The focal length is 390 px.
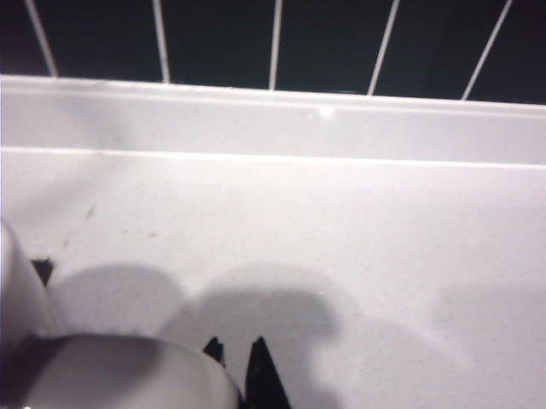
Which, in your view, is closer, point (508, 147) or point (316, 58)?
point (316, 58)

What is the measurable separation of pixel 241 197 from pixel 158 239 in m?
0.069

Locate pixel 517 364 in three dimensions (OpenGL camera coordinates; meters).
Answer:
(0.134, -0.090, -0.217)

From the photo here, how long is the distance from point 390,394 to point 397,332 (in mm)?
36

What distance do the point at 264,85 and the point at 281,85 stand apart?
14 millimetres

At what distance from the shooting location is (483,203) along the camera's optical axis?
31.3 centimetres

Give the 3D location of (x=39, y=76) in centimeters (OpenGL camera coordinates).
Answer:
(-16.7, 8.9, -27.4)

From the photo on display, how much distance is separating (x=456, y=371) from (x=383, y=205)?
12.7cm

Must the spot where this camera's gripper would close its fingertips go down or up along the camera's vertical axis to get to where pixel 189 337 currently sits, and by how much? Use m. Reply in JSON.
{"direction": "down", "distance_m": 0.036}

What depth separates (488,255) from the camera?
27.3 cm

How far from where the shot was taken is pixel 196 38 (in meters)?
0.264

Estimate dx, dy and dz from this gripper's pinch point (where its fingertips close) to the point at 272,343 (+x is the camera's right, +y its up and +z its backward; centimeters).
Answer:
(0.6, -3.9, -11.6)

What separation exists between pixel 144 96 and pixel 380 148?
190 mm

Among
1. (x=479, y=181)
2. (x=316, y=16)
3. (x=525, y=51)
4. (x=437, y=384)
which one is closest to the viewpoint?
(x=437, y=384)

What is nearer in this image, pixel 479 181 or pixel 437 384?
pixel 437 384

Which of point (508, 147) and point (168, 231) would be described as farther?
point (508, 147)

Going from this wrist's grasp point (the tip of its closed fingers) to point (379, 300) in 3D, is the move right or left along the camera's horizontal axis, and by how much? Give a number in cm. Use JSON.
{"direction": "right", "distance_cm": 7.1}

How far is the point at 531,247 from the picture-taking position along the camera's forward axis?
0.928ft

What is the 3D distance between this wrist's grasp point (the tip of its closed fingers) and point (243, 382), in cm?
11.4

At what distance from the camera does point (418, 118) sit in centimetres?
30.6

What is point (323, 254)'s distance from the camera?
0.260 m

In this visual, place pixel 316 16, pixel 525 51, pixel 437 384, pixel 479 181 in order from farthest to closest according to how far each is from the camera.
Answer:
pixel 479 181 → pixel 525 51 → pixel 316 16 → pixel 437 384

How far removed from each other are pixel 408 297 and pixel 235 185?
0.482ft

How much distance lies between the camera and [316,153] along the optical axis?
324 millimetres

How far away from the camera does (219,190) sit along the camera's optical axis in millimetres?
295

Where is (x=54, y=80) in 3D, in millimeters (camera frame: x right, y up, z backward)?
(-158, 87, -275)

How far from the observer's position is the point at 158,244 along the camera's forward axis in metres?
0.253
